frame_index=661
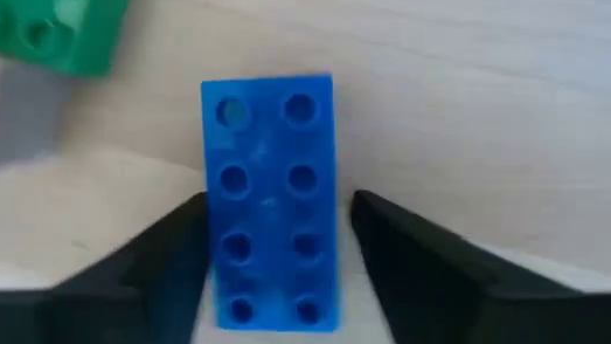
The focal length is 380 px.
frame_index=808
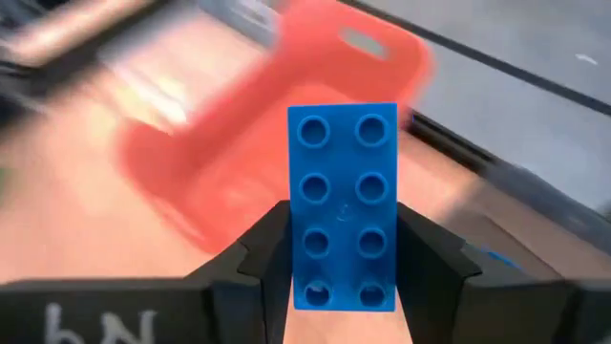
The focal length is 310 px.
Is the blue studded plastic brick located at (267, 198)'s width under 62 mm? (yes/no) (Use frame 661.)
Yes.
